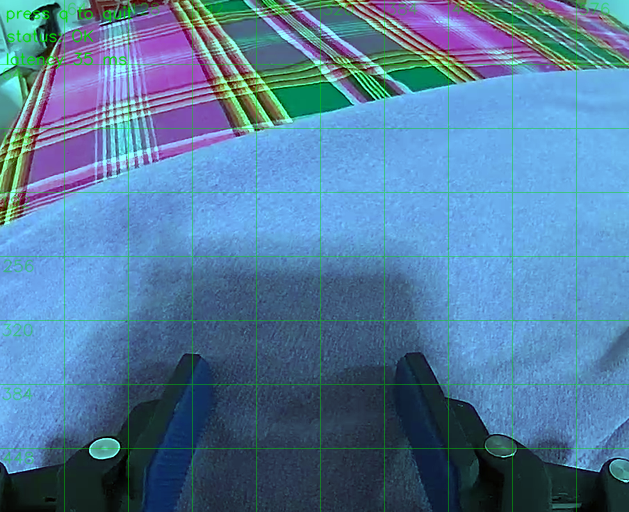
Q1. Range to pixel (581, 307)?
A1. 13.3 centimeters

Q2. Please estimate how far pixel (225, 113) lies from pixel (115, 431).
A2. 17.0 centimeters

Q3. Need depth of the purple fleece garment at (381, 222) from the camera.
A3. 15.7 centimeters

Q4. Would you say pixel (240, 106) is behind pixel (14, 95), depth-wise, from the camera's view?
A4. no

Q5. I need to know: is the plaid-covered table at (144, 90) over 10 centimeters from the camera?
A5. yes

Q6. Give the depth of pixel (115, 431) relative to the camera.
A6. 10.3 centimeters

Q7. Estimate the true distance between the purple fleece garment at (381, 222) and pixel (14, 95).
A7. 129.6 centimeters

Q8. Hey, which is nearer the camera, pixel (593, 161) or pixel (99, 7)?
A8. pixel (593, 161)

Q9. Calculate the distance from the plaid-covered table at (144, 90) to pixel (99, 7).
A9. 104.1 centimeters

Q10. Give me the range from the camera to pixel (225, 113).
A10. 21.7 centimeters

